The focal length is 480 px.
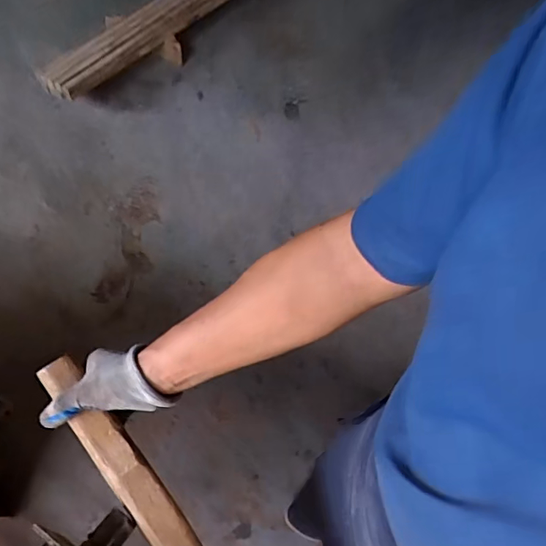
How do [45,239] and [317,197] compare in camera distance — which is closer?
[45,239]

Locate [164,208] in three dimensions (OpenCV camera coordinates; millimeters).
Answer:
(-456, -257, 1987)

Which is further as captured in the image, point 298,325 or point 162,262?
point 162,262

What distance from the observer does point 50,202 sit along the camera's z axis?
1.840m

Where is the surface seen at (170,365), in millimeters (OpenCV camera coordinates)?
(-108, 98, 489)

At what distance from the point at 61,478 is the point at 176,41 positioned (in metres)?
1.960

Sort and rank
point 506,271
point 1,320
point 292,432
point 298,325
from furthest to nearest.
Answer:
point 1,320 > point 292,432 > point 298,325 > point 506,271

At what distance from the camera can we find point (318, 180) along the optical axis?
2.054 meters

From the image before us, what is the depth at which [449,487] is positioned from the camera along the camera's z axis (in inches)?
12.33

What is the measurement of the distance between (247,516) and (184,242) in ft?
3.296

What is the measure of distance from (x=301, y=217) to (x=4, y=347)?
124.5 cm

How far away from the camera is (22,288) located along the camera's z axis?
158.8 centimetres

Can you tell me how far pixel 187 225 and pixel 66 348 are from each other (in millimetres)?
645

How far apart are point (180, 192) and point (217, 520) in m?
1.326

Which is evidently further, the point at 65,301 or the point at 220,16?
the point at 220,16

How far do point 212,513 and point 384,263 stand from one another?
3.659 ft

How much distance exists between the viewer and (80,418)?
51.2 cm

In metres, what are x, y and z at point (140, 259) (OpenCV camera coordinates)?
(-0.496, -0.047, 1.759)

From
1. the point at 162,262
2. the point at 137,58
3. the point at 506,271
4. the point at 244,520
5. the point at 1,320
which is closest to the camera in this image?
the point at 506,271

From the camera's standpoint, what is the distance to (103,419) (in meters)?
0.520

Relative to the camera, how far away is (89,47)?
7.215 ft

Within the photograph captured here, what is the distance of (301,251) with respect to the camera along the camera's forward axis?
1.501ft

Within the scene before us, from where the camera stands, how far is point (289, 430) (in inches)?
54.37
